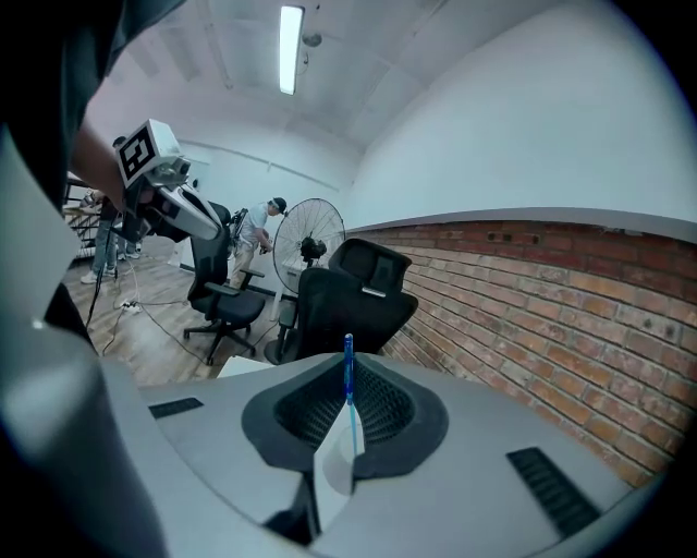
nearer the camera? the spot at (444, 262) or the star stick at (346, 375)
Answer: star stick at (346, 375)
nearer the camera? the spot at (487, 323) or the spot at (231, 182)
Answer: spot at (487, 323)
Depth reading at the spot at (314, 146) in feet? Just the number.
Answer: 8.0
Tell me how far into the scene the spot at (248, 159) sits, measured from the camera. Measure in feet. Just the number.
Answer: 7.2
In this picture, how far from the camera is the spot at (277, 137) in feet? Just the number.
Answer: 7.3
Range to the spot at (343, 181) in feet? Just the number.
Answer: 8.8
